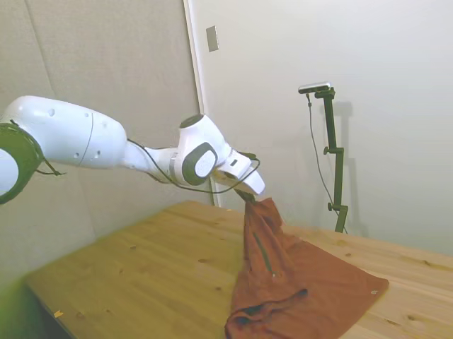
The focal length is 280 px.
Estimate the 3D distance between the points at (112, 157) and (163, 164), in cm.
19.3
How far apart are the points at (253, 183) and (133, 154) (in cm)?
30.6
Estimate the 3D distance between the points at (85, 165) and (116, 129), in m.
0.085
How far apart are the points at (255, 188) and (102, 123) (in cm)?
40.7
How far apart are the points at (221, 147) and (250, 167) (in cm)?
9.2
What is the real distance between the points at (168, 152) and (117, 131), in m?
0.206
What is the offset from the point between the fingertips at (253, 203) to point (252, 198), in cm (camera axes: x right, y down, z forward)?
-0.7, -1.8, -2.6
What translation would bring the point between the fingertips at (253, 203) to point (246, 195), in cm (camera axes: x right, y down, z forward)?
-2.6, -2.9, -5.0
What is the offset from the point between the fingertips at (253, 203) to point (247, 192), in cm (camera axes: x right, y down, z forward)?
-2.4, -3.8, -5.2
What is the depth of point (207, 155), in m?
0.668
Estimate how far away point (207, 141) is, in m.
0.688
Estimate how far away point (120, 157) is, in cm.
53.4
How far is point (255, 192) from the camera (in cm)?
75.6
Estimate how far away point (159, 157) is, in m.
0.719
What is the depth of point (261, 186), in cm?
75.4
